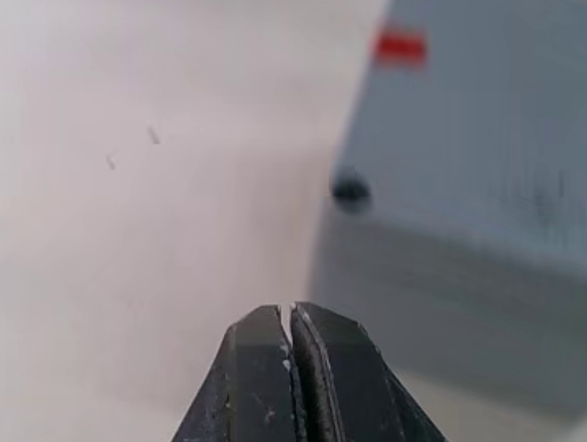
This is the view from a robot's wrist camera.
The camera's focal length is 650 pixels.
### For the surface at x=484, y=388 and the surface at x=411, y=248, whose distance to the camera is larger?
surface at x=484, y=388

### Which of the surface at x=339, y=171 and the surface at x=398, y=9 is at the front, depth-wise?
surface at x=339, y=171

### What's the camera's distance to the surface at x=165, y=157? Measure in centimetres. A rough figure will do.
18

### Find the distance between the surface at x=466, y=261 and the camera. Measure in centimetres. A rough figure will do.
12

### Please report the distance between the lens and the surface at x=385, y=87. Measure in centimetres. A rough figure will do.
13

### How long would a straight line from the surface at x=385, y=87 to the surface at x=466, y=261 be? Measure in centimetres. A rough figure will do.
4

### Say how far the surface at x=339, y=171 is from the surface at x=165, y=157. Measure in centimetres. A rough figure will do.
8

